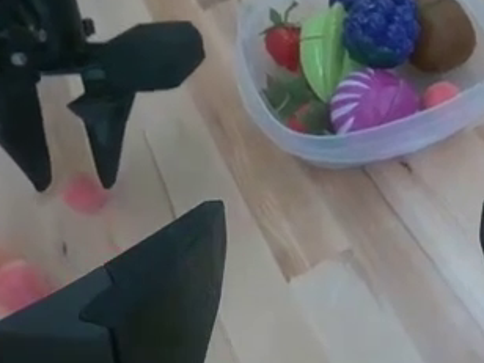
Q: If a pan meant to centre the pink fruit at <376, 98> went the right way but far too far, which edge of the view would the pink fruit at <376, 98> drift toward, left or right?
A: left
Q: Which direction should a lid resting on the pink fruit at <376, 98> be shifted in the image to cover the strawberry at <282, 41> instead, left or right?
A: left
